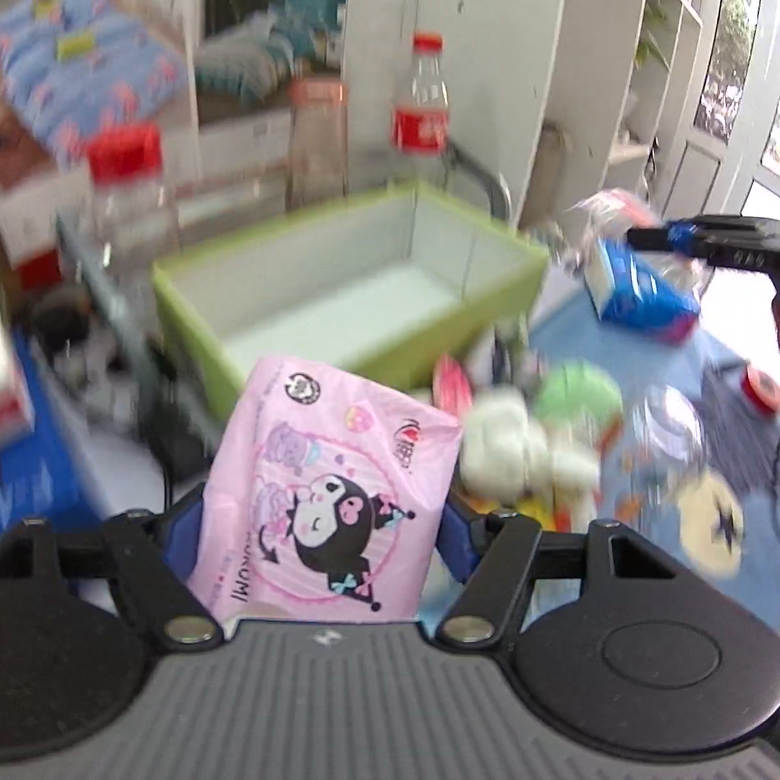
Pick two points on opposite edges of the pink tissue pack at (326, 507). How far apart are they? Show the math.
Physical size: about 6.3 cm
Edges: (210, 477), (436, 536)
Size in pixels = sqrt((436 - 210)^2 + (536 - 477)^2) = 234 px
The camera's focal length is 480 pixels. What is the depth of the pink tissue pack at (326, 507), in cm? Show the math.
Depth = focal length * physical size / size in pixels = 480 * 6.3 / 234 = 12.9 cm
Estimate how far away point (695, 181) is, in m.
1.10
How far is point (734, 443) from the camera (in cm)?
35.1
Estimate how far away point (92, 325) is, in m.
0.40
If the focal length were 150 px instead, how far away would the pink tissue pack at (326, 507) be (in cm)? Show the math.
Depth = focal length * physical size / size in pixels = 150 * 6.3 / 234 = 4.0 cm
